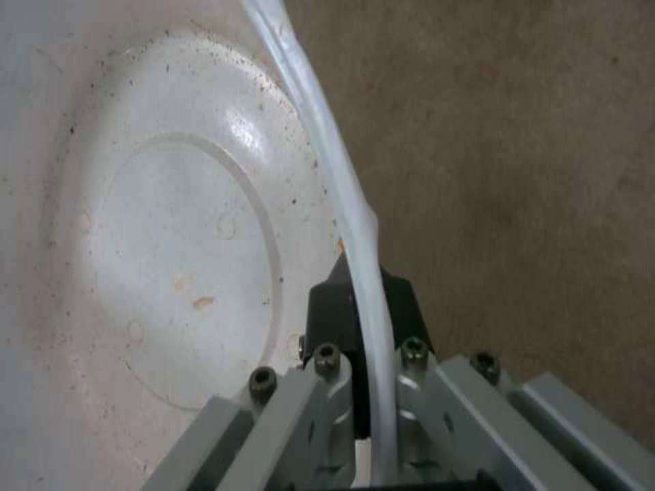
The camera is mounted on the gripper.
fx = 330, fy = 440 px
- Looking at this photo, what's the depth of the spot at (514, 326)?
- approximately 69.8 centimeters
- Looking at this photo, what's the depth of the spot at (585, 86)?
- approximately 56.6 centimeters
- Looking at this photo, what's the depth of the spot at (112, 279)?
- approximately 20.5 centimeters
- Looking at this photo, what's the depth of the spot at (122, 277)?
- approximately 20.4 centimeters
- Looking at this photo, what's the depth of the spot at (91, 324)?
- approximately 20.7 centimeters
